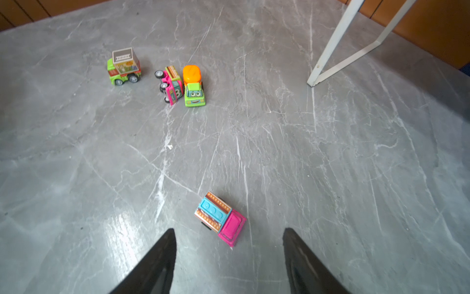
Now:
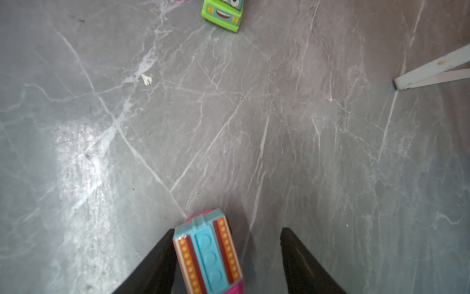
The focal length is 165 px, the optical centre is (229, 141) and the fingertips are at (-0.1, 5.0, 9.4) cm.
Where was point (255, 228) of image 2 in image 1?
[249, 196]
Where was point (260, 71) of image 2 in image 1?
[224, 116]
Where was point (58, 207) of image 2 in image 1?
[149, 219]
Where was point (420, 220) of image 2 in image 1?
[362, 154]
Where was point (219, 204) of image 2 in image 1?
[225, 191]
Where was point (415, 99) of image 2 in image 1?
[327, 85]
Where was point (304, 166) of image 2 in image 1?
[267, 153]
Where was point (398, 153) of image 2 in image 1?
[328, 121]
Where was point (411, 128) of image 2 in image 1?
[332, 103]
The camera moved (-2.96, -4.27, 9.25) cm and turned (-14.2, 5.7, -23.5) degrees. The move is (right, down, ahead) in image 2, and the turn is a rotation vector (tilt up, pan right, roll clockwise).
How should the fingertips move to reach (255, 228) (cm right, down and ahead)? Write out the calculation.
Same point in image 1: (249, 196)
Lens distortion: small
Without the rotation = (249, 196) rotated by (14.2, -5.7, 23.5) degrees = (218, 154)
Shift in y = 154 - 228 = -74 px
Pixels from centre = 154 - 141 = 13 px
Depth = (focal length * move down - pixels from centre * move ahead) / shift = (165 * (-4.27) - 13 * 9.25) / (-74) = (-704.55 - 120.25) / (-74) = -824.8 / (-74) = 11.1 cm
Right of the camera ≈ 1.7 cm
Down from the camera ≈ 5.4 cm
Offset = (right, down, depth) - fingertips = (1.7, 5.4, 11.1) - (-0.1, 5.0, 9.4) = (1.8, 0.4, 1.7) cm
Between the fingers? maybe
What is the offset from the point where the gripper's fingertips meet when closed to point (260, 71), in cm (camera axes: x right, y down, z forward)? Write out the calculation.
Same point in image 1: (224, 116)
Lens distortion: small
Without the rotation = (224, 116) rotated by (14.2, -5.7, 23.5) degrees = (227, 69)
Shift in x = 227 - 260 = -33 px
Pixels from centre = 227 - 229 = -2 px
Depth = (focal length * move right - pixels from centre * move ahead) / shift = (165 * (-2.96) - (-2) * 9.25) / (-33) = (-488.4 - (-18.5)) / (-33) = -469.9 / (-33) = 14.2 cm
Right of the camera ≈ 2.7 cm
Down from the camera ≈ -5.7 cm
Offset = (right, down, depth) - fingertips = (2.7, -5.7, 14.2) - (-0.1, 5.0, 9.4) = (2.8, -10.7, 4.8) cm
Between the fingers? no
